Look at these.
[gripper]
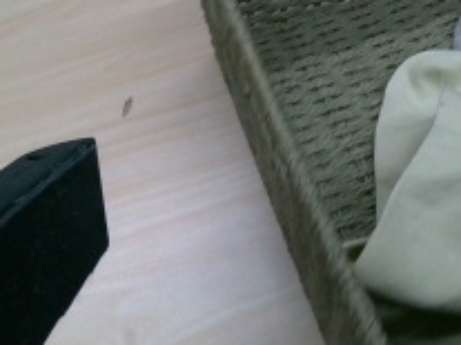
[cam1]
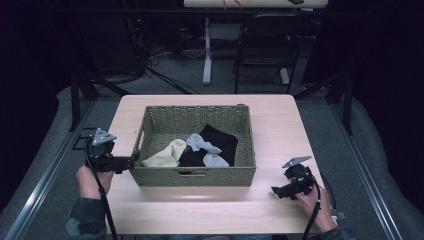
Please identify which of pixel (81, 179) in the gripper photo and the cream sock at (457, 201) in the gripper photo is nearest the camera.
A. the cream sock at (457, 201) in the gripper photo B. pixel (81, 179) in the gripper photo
B.
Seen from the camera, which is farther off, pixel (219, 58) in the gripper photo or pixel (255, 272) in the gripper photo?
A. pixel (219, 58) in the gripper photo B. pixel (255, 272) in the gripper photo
A.
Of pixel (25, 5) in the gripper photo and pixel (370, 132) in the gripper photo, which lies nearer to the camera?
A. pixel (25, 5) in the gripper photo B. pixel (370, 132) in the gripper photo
B.
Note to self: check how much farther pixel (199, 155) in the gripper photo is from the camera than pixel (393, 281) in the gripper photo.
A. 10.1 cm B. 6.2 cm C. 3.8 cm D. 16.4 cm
A.
